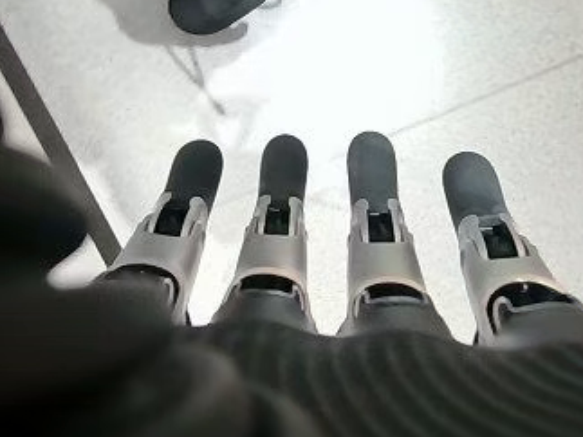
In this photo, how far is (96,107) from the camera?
56.2cm

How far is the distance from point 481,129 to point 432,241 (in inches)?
5.10

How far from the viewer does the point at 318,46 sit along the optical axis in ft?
1.813

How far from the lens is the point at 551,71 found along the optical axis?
1.866 feet

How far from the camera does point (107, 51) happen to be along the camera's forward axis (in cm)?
54.7

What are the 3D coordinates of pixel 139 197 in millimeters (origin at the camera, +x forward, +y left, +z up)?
(592, 158, 24)

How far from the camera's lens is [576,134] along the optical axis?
590 millimetres

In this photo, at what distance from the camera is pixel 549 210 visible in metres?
0.613

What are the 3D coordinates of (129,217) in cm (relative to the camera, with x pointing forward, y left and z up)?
(59.7, 16.9, 0.4)

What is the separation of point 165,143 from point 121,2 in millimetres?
147

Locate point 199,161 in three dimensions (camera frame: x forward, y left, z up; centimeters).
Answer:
(13.2, 2.2, 1.4)

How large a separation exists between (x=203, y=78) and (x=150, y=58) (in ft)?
0.182

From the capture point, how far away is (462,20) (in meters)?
0.549

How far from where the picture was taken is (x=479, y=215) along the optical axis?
11.6 cm

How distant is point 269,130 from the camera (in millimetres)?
577

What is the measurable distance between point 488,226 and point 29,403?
8.5cm
